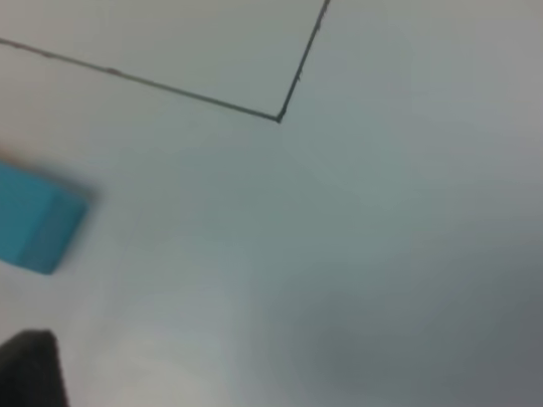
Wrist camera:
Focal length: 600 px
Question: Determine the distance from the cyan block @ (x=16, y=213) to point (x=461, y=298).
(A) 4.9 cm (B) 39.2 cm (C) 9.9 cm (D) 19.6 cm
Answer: D

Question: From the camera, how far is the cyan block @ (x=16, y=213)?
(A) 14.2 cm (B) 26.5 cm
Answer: B

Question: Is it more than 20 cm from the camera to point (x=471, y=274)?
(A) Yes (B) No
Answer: A

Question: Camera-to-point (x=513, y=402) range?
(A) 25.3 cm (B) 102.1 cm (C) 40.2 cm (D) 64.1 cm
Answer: A

